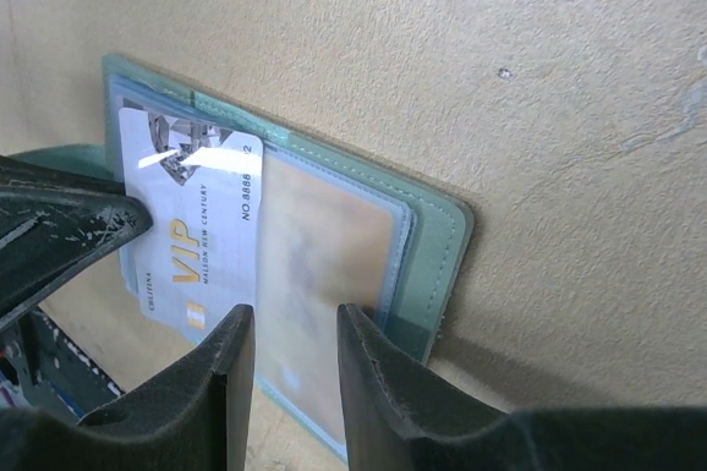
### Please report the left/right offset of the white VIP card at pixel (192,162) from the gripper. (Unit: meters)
0.034 left

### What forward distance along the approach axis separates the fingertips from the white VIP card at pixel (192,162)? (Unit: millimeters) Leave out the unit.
51

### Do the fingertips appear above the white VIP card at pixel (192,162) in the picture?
no

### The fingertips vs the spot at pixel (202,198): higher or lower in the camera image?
lower

